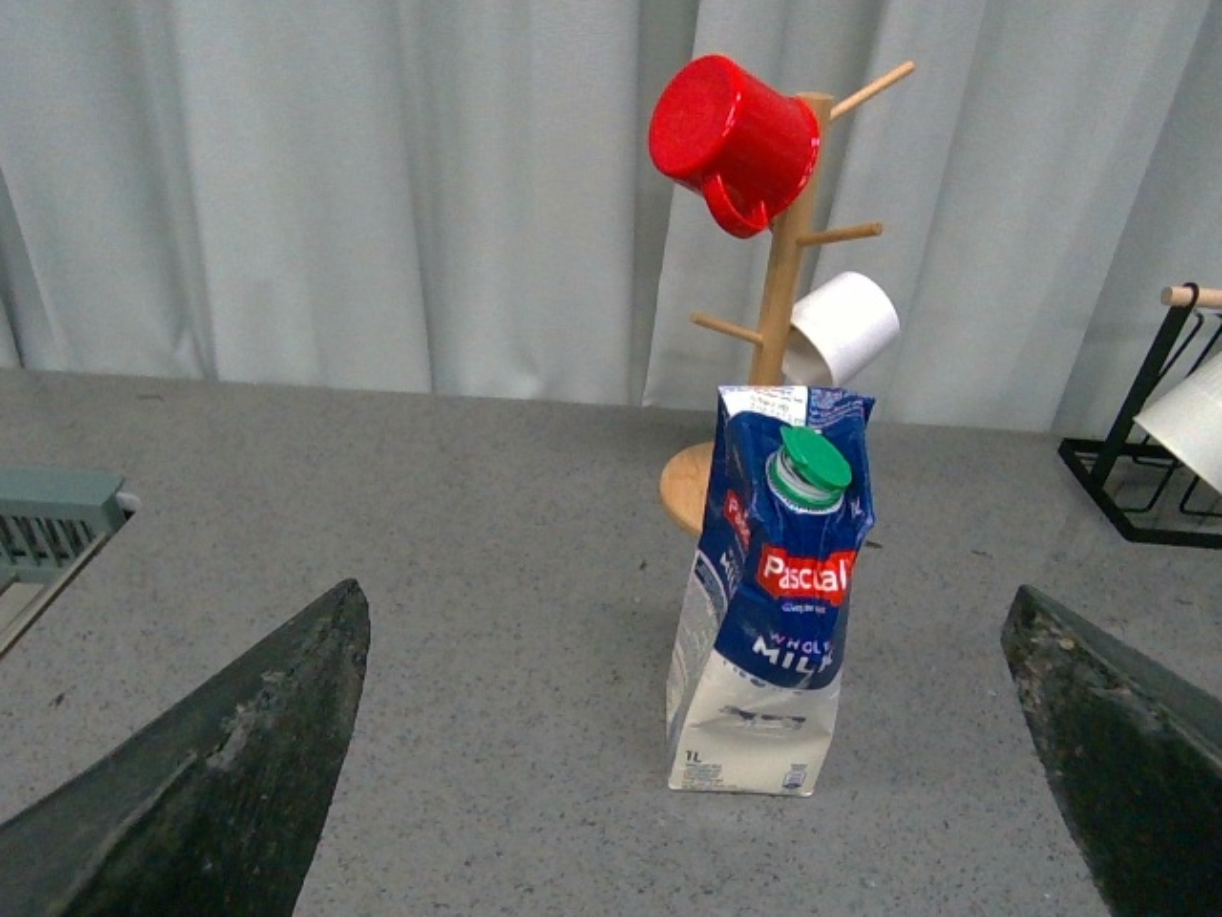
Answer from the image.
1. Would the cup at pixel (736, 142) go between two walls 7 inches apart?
Yep.
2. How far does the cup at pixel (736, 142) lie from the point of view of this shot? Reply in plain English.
In camera coordinates, the cup at pixel (736, 142) has a depth of 15.4 inches.
